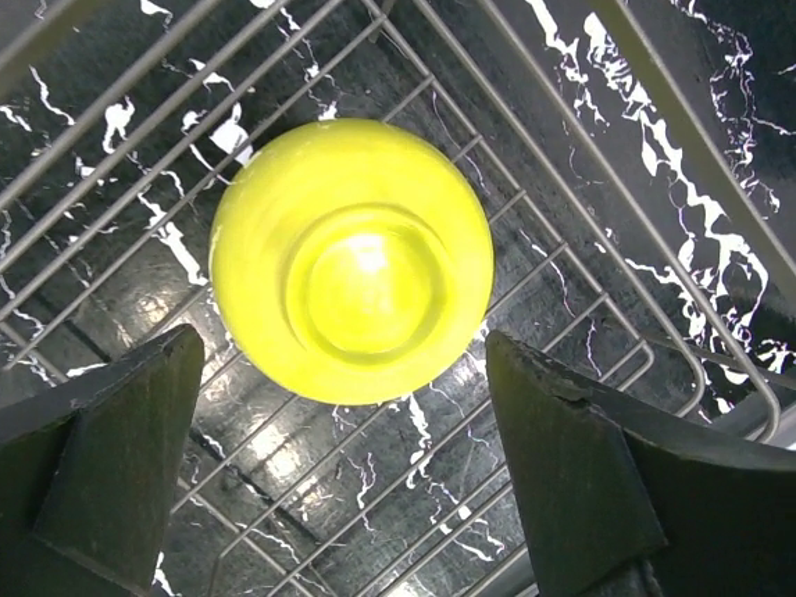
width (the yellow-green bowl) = 9.6 cm.
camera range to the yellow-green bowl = 16.1 cm.
